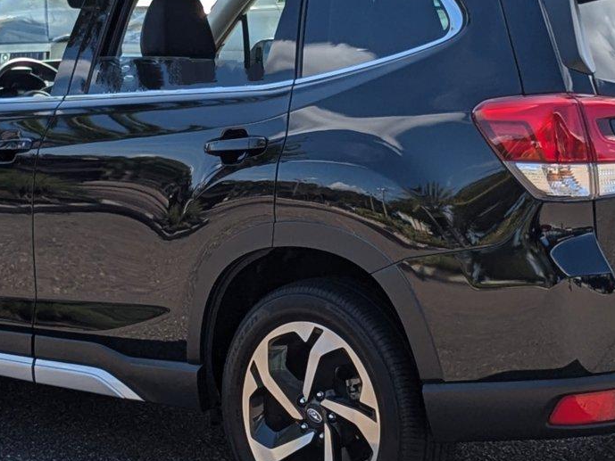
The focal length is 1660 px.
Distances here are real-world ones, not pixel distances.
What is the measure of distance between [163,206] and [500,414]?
1252 mm

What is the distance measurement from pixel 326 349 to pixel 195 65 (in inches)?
40.8

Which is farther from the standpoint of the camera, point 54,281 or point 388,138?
point 54,281

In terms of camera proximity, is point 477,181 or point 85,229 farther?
point 85,229

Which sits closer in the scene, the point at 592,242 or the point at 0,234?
the point at 592,242

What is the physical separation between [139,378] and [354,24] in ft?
4.28

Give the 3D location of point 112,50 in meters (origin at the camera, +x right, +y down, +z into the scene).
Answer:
(-0.62, -0.58, 5.26)

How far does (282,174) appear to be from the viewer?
182 inches

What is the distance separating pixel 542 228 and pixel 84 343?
5.64 ft

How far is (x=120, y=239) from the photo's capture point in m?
5.09

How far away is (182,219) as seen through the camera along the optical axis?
490cm

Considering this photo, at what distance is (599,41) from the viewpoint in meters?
4.33

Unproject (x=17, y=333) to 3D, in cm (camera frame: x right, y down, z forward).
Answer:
(-96, 34, 547)

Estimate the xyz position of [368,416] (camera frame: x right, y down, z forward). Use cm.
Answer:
(16, 51, 453)

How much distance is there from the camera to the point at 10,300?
5.48 m

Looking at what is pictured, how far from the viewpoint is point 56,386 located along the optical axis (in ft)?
18.7

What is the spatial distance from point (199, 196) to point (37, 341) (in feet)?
3.03

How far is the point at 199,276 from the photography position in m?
4.89

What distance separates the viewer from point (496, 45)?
4319 millimetres

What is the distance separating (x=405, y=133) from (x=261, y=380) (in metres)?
0.87

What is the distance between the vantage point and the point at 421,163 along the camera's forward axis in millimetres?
4349
